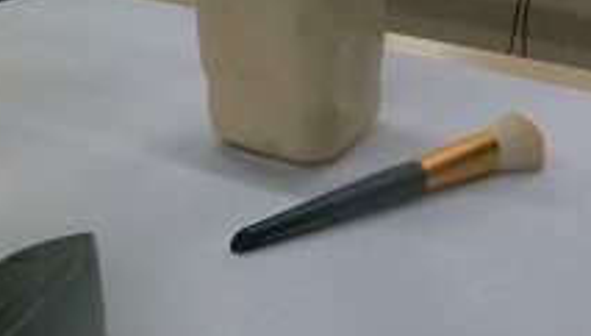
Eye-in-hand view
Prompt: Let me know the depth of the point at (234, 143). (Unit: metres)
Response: 0.345 metres

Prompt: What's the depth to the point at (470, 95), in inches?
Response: 15.7 inches

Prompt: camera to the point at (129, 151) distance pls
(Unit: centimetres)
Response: 35.4 centimetres

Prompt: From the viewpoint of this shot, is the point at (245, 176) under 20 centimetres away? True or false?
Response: False

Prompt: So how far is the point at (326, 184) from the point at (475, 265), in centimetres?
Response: 9.2 centimetres

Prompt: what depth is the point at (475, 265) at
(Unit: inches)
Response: 9.8 inches

